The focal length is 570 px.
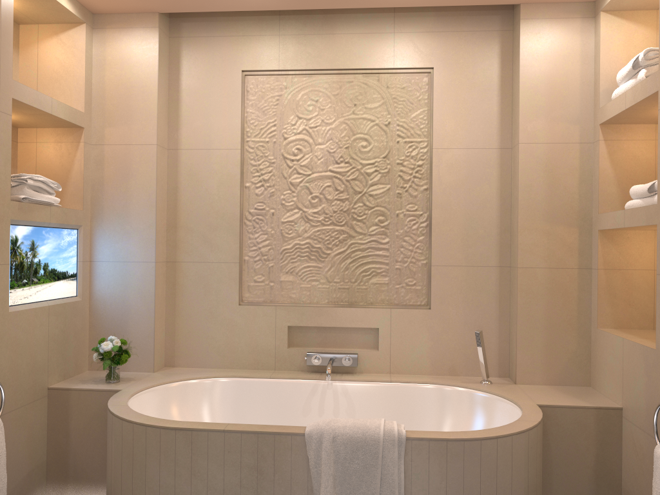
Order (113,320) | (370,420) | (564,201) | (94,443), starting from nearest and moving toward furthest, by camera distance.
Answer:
1. (370,420)
2. (94,443)
3. (564,201)
4. (113,320)

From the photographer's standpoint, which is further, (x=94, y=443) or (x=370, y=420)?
(x=94, y=443)

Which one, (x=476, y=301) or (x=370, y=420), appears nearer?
(x=370, y=420)

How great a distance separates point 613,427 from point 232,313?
1.98 meters

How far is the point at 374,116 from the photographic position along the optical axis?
3184mm

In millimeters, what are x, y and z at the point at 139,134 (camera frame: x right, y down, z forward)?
(-1039, -617, 3118)

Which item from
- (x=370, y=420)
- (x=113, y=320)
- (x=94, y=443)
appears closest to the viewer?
(x=370, y=420)

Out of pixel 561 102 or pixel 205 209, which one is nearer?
pixel 561 102

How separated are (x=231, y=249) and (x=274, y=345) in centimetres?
59

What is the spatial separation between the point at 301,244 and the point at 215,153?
0.71 metres

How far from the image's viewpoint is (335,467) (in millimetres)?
2061

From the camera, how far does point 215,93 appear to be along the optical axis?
324 cm

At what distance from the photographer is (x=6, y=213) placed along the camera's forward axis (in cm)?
243

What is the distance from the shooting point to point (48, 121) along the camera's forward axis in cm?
292

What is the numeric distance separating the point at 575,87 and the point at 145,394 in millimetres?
2637

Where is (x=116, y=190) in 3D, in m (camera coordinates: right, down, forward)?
(-1.17, -0.31, 3.13)

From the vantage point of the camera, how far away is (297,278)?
3.22 metres

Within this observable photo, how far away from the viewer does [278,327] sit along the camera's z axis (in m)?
3.20

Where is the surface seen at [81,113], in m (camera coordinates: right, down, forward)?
(-1.32, -0.71, 3.03)

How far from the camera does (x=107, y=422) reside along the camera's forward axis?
2.47m

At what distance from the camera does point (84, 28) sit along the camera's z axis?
10.1 feet

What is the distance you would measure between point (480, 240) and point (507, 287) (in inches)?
11.6

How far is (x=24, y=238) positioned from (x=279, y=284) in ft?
4.24
